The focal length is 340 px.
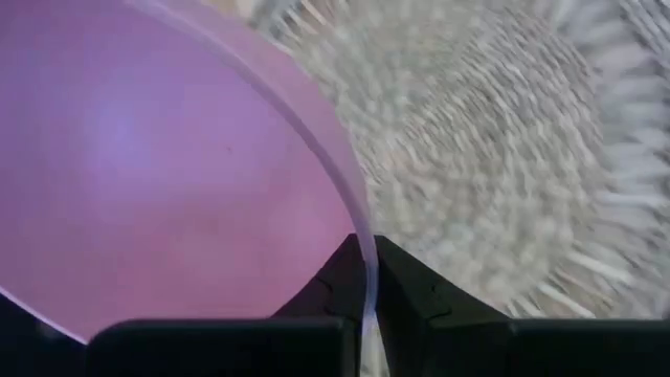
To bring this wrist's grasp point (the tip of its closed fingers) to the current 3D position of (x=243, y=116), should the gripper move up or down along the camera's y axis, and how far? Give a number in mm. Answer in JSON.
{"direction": "up", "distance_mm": 45}

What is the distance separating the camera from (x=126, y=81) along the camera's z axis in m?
0.12

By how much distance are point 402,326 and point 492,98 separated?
19.3cm

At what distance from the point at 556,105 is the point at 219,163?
198 millimetres

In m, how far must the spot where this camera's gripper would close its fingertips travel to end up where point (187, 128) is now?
0.08

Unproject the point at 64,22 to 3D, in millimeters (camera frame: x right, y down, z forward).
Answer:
(-86, -53, 106)

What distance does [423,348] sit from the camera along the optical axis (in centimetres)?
6.0

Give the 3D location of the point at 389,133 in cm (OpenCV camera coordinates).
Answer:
(3.9, -4.1, 24.3)

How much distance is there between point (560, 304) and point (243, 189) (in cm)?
18.6

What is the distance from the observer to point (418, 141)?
0.768 feet

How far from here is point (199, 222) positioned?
146 millimetres

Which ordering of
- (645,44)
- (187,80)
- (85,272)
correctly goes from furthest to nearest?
(645,44), (85,272), (187,80)

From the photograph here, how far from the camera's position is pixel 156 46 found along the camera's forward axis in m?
0.11

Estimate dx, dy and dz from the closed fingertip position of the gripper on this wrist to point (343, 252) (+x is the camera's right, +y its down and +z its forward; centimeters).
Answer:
(-0.8, -0.2, -1.9)

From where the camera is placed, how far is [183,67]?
114 mm

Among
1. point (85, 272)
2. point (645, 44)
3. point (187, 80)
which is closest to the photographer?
point (187, 80)

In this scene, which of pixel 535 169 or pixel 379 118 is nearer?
pixel 535 169

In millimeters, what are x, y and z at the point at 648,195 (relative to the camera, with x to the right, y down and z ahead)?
(169, 2, 182)

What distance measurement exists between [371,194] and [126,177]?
0.497 ft

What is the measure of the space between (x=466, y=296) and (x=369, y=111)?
202mm

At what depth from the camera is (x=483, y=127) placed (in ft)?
0.72

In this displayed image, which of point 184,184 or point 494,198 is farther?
point 494,198

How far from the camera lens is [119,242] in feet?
0.47

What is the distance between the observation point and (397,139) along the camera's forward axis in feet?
0.79

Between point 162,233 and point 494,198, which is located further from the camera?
point 494,198

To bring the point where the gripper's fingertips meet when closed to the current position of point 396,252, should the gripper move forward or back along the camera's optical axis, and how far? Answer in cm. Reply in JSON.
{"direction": "back", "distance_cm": 1.9}

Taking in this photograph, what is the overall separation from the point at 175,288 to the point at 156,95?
8.0 cm
